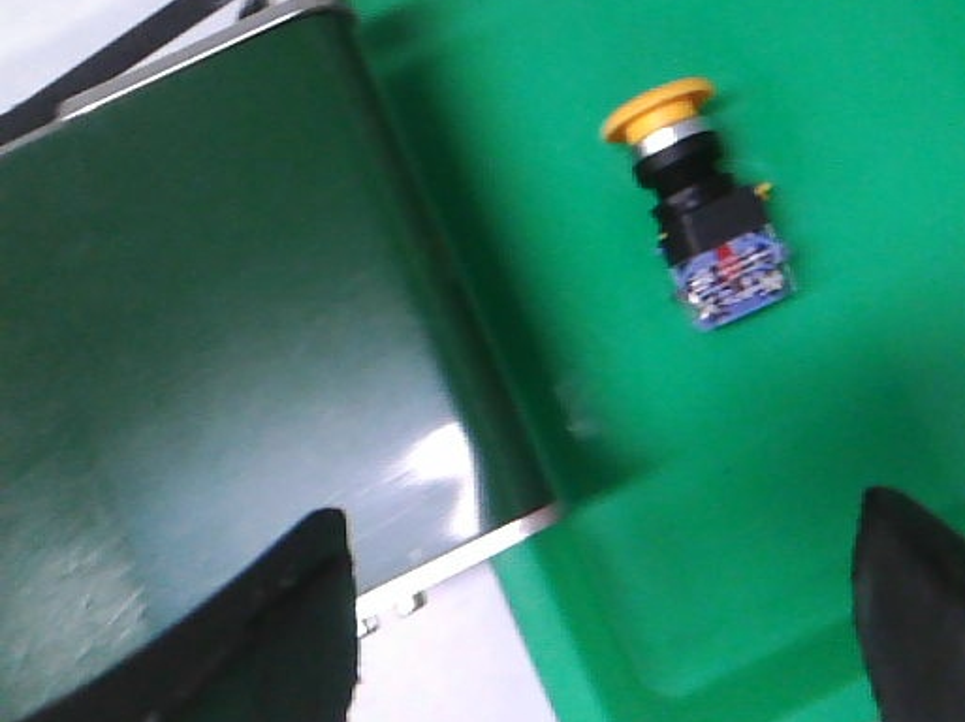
left/right distance from the fingertips to the green plastic tray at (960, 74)
Reply in plain English.

The sideways correction needed to align the end effector with the green plastic tray is 0.121 metres to the right.

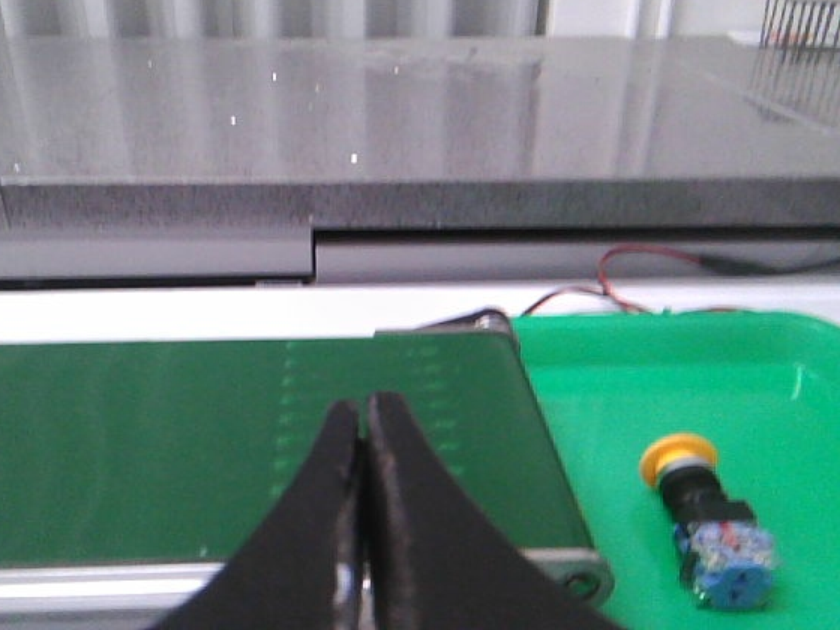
left/right distance from the fingertips to the green plastic tray at (750, 381)
Reply in plain English.

The sideways correction needed to align the end effector with the green plastic tray at (750, 381) is 0.247 metres to the right.

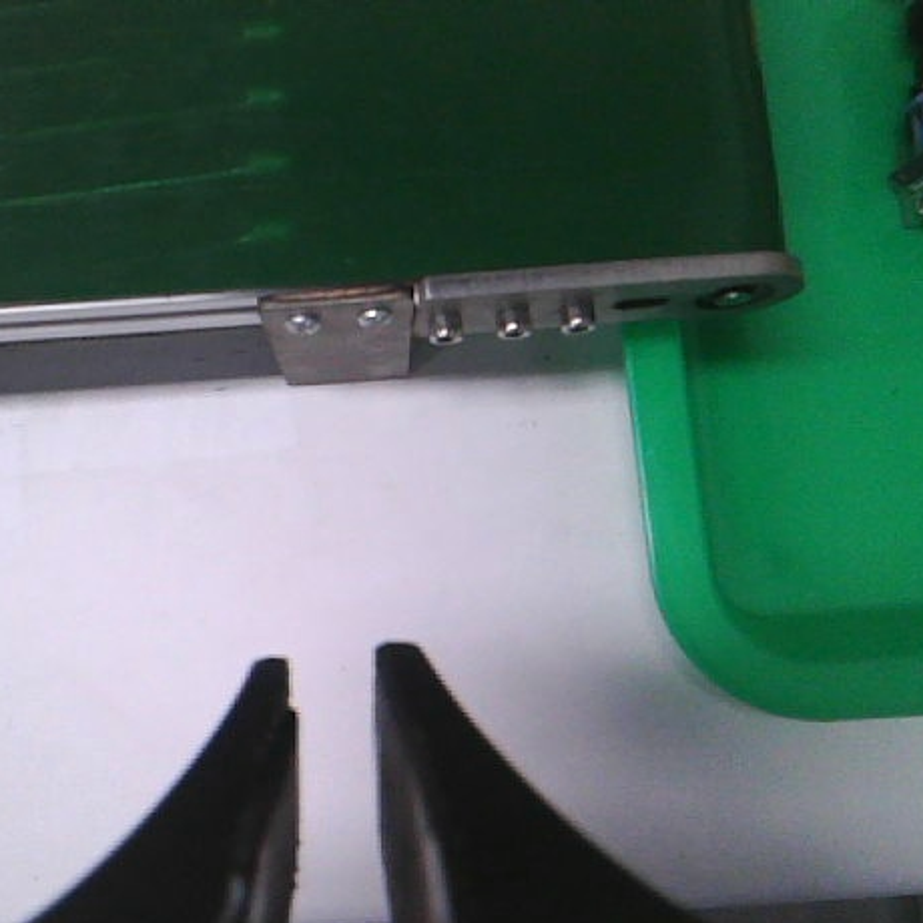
left/right distance from the fingertips to the green plastic tray at (807, 426)
Reply in plain English.

The sideways correction needed to align the end effector with the green plastic tray at (807, 426) is 0.125 metres to the right.

